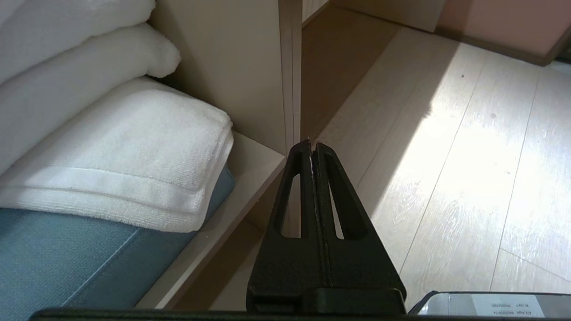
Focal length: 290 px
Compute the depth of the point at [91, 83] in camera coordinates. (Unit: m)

roughly 0.282 meters

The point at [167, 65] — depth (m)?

roughly 0.354 meters

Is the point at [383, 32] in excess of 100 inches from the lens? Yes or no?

no

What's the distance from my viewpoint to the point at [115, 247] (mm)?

roughly 245 millimeters

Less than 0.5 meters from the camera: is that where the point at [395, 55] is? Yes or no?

no

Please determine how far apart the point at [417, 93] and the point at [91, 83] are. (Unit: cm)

roughly 106.5 centimeters

